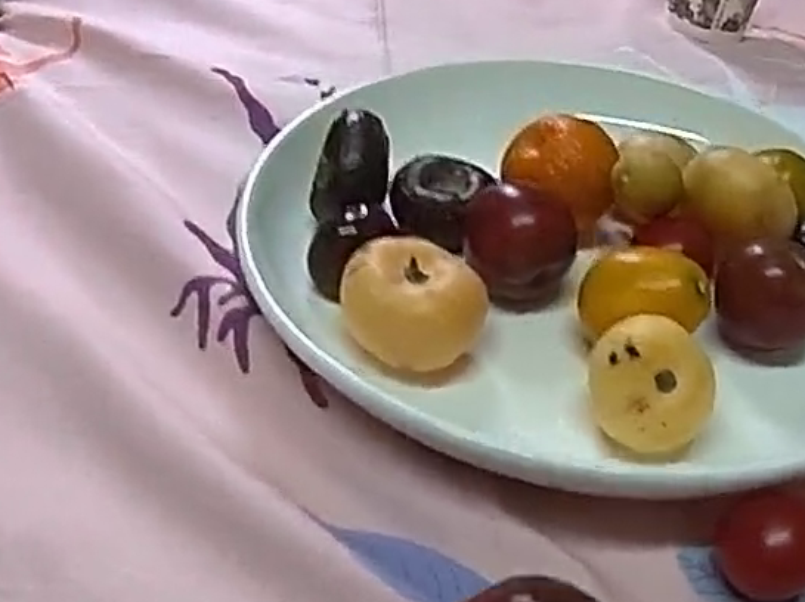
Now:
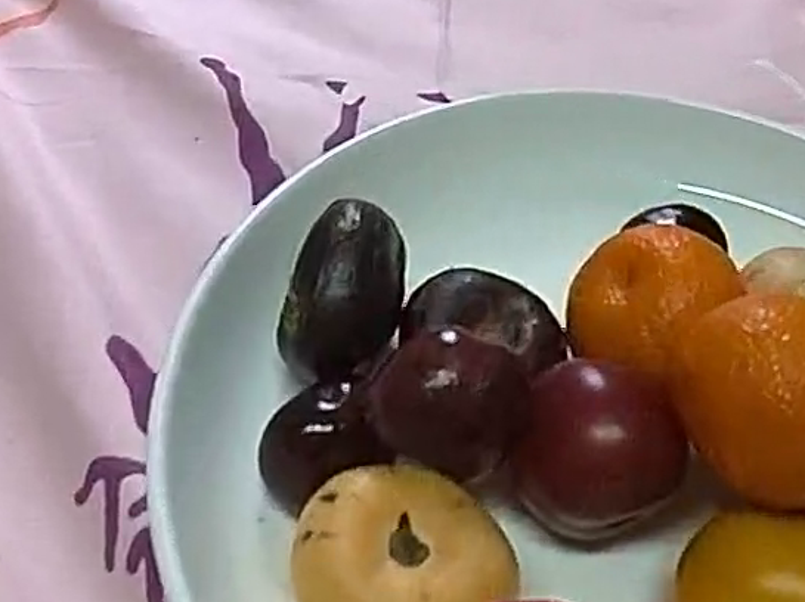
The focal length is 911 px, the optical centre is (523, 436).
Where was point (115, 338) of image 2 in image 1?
[187, 220]
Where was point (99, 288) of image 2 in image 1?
[167, 200]
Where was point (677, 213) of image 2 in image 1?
[569, 116]
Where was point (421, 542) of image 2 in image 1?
[424, 273]
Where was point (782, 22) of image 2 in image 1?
[641, 22]
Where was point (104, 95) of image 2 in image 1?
[136, 98]
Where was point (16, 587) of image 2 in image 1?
[134, 363]
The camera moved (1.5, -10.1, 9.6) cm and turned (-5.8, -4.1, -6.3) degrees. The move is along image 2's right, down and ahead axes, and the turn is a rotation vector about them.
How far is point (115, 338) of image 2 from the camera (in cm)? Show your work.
Same point in image 1: (187, 220)
Lens distortion: too large to triangulate
Estimated depth: about 22.7 cm
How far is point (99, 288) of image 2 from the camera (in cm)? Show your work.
Same point in image 1: (167, 200)
Lens distortion: too large to triangulate
Estimated depth: about 23.8 cm
